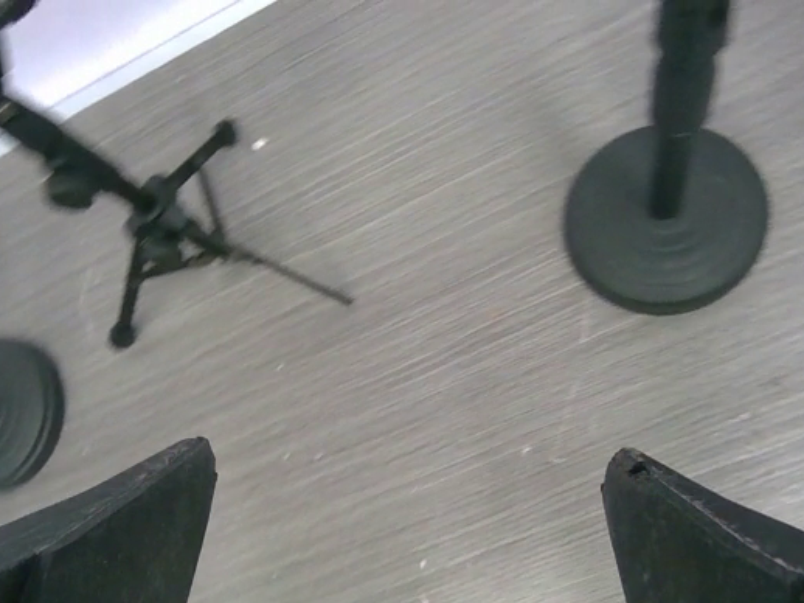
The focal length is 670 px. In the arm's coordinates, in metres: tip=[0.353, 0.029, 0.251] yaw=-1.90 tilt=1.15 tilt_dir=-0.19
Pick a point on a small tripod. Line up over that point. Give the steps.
Small tripod: pixel (163, 229)
Going straight down, the gripper lands at: (538, 516)
Error right in the picture ~ -0.188 m
Error up in the picture ~ 0.154 m
Picture right, in the arm's axes = (cos(yaw), sin(yaw)) = (cos(-1.90), sin(-1.90)) = (-0.323, -0.946)
Picture up, in the arm's axes = (-sin(yaw), cos(yaw)) = (0.946, -0.323)
Move = error right * picture right + error up * picture up = -0.188 * (-0.323, -0.946) + 0.154 * (0.946, -0.323) = (0.206, 0.128) m
Target = tip + move = (0.353, 0.029) + (0.206, 0.128) = (0.559, 0.157) m
Length of the move = sqrt(0.206**2 + 0.128**2) = 0.243 m
Lined up before moving (within 0.02 m)? 0.243 >= 0.02, so no
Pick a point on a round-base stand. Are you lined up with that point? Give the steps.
Round-base stand: pixel (661, 268)
Going straight down, the gripper lands at: (538, 516)
Error right in the picture ~ 0.074 m
Error up in the picture ~ 0.128 m
Picture right, in the arm's axes = (cos(yaw), sin(yaw)) = (cos(-1.90), sin(-1.90)) = (-0.323, -0.946)
Picture up, in the arm's axes = (-sin(yaw), cos(yaw)) = (0.946, -0.323)
Move = error right * picture right + error up * picture up = 0.074 * (-0.323, -0.946) + 0.128 * (0.946, -0.323) = (0.097, -0.111) m
Target = tip + move = (0.353, 0.029) + (0.097, -0.111) = (0.450, -0.082) m
Length of the move = sqrt(0.097**2 + (-0.111)**2) = 0.147 m
Lined up (within 0.02 m)? 0.147 >= 0.02, so no
